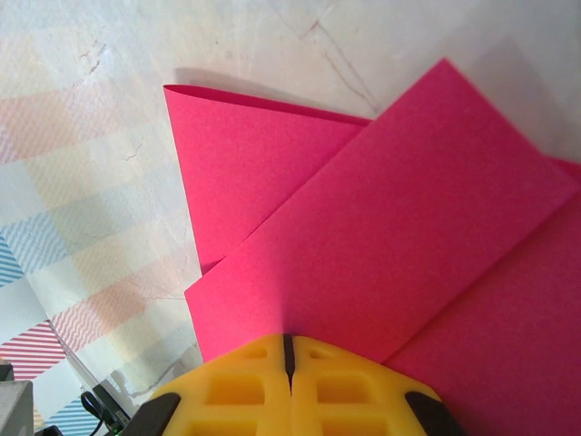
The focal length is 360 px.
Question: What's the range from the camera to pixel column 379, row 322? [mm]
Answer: Around 65 mm.

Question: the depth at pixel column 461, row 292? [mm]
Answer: 53 mm, roughly.

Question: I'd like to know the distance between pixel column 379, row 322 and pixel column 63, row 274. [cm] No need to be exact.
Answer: Just about 30 cm.

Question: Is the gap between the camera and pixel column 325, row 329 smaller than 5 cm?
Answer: no

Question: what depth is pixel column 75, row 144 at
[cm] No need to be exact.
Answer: About 14 cm.

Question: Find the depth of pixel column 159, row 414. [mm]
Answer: Maybe 57 mm.

